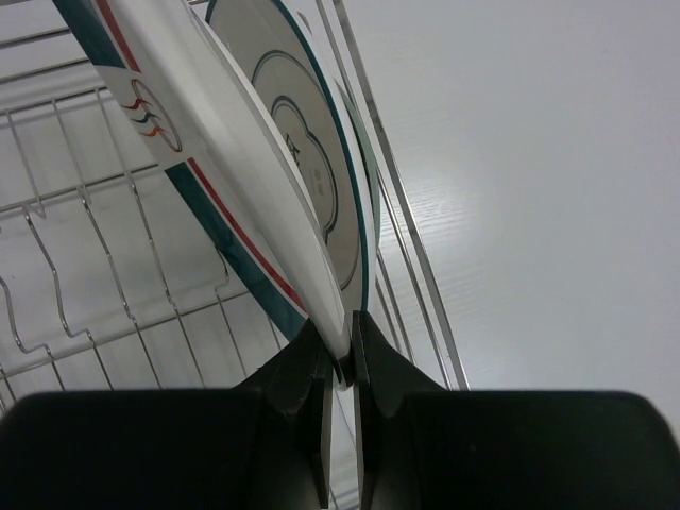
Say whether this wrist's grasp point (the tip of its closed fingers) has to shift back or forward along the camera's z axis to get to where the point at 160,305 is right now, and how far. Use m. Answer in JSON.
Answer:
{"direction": "forward", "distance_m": 0.174}

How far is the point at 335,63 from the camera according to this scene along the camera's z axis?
34.4 cm

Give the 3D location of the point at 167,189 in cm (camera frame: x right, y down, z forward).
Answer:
(-14.0, -5.5, 32.3)

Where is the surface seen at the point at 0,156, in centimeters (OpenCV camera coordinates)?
(-25.3, -7.5, 30.1)

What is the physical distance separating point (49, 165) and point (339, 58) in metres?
0.238

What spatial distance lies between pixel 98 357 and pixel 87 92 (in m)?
0.200

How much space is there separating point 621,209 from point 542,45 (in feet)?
0.560

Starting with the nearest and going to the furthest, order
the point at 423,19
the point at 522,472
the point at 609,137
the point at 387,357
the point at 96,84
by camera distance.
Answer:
the point at 522,472, the point at 387,357, the point at 96,84, the point at 423,19, the point at 609,137

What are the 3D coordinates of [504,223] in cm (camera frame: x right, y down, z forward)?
(14.0, -3.3, 37.3)

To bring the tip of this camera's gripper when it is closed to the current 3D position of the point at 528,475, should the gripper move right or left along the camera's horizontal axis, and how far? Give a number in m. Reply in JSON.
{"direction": "right", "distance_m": 0.016}

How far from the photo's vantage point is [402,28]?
1.162 ft

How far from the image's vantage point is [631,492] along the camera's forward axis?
0.029 meters

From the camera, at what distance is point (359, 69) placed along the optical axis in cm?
34.8

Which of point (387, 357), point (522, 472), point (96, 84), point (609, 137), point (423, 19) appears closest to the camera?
point (522, 472)

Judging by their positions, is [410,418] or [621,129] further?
[621,129]

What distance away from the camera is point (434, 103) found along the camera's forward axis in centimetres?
35.9

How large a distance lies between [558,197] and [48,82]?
428 millimetres

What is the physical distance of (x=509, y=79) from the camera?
0.372 meters

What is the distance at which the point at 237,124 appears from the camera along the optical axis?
8.3 centimetres

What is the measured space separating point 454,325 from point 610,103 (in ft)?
0.849

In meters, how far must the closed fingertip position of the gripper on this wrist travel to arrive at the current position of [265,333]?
0.203

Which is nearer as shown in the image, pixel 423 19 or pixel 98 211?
pixel 98 211

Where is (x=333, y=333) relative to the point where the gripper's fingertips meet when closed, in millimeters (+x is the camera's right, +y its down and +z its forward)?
(-1, -2, -40)

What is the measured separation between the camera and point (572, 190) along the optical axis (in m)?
0.385

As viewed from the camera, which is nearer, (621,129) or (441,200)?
(441,200)

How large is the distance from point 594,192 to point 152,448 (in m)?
0.441

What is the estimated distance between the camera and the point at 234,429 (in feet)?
0.129
